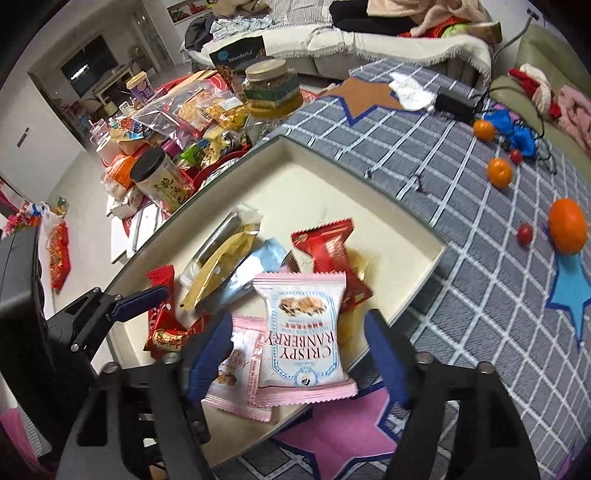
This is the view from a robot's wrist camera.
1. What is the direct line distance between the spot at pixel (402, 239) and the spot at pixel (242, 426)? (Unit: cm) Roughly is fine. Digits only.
21
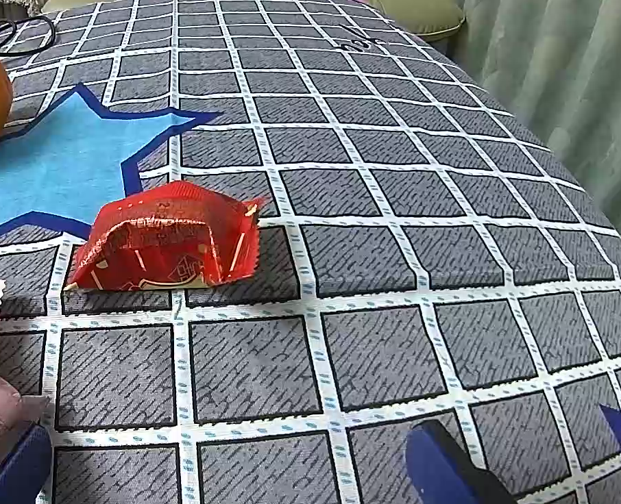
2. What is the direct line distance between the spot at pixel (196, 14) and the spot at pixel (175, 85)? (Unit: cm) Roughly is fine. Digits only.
17
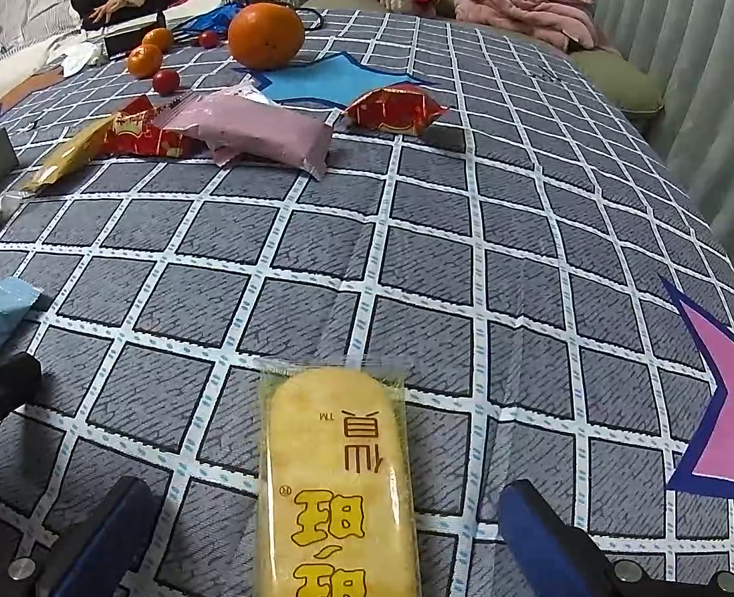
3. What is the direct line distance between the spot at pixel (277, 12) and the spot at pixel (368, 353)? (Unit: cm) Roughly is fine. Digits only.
29
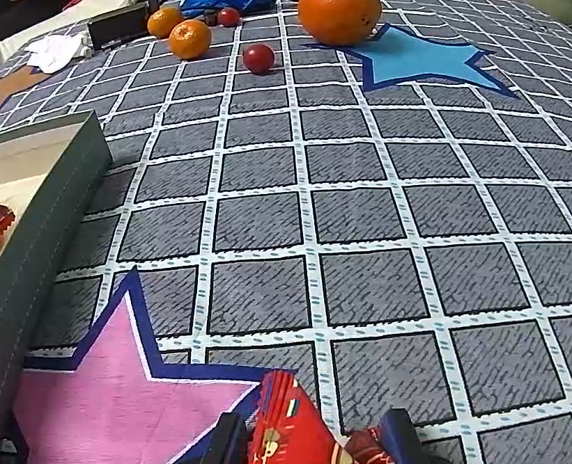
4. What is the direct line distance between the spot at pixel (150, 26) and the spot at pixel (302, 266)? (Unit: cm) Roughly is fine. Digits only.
36
